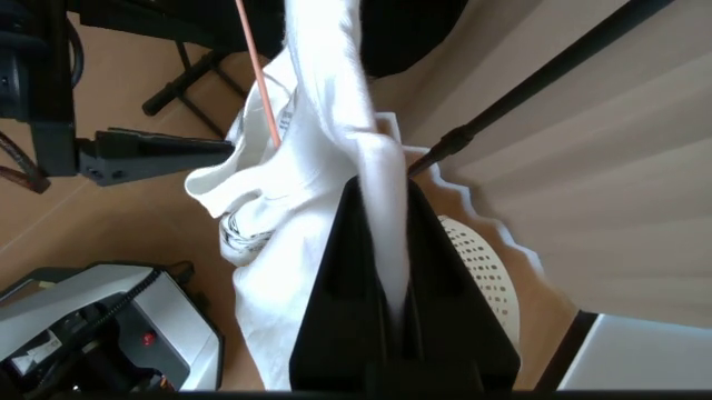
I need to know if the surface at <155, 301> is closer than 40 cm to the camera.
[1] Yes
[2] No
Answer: [2] No
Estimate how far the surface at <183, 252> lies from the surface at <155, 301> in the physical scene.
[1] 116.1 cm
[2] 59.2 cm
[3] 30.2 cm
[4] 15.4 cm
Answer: [3] 30.2 cm
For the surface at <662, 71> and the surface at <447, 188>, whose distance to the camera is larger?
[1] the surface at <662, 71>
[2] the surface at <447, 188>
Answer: [2] the surface at <447, 188>
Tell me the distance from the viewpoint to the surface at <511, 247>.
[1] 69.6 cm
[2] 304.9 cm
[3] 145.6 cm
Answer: [3] 145.6 cm
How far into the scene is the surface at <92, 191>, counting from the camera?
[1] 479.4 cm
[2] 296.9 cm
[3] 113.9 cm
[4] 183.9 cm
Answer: [3] 113.9 cm
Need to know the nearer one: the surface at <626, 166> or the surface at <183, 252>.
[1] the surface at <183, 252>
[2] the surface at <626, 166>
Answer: [2] the surface at <626, 166>
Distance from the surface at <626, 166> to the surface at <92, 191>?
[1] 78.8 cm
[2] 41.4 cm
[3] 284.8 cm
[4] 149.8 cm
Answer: [4] 149.8 cm
